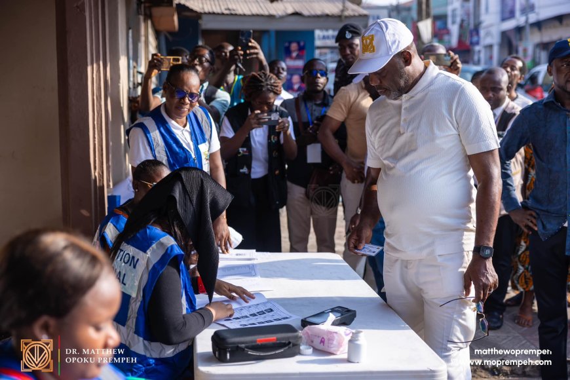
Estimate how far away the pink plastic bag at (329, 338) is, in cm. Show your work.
Endpoints: (301, 330), (348, 343)
Actual size ≈ 16.1 cm
Apparent size = √((348 − 301)² + (343 − 330)²) = 49 px
Focal length ≈ 600 px
Distance = focal length × actual size / apparent size = 600 × 16.1 / 49 = 197.1 cm
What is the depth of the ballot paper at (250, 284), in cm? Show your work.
Endpoints: (222, 279), (272, 290)
Actual size ≈ 24.0 cm
Apparent size = √((272 − 222)² + (290 − 279)²) = 51 px
Distance = focal length × actual size / apparent size = 600 × 24.0 / 51 = 282.4 cm
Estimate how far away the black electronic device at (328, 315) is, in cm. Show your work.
Endpoints: (301, 318), (356, 316)
Actual size ≈ 20.8 cm
Apparent size = √((356 − 301)² + (318 − 316)²) = 55 px
Distance = focal length × actual size / apparent size = 600 × 20.8 / 55 = 226.9 cm
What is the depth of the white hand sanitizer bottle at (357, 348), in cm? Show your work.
Endpoints: (356, 329), (356, 363)
Actual size ≈ 10.8 cm
Apparent size = 363 − 329 = 34 px
Distance = focal length × actual size / apparent size = 600 × 10.8 / 34 = 190.6 cm
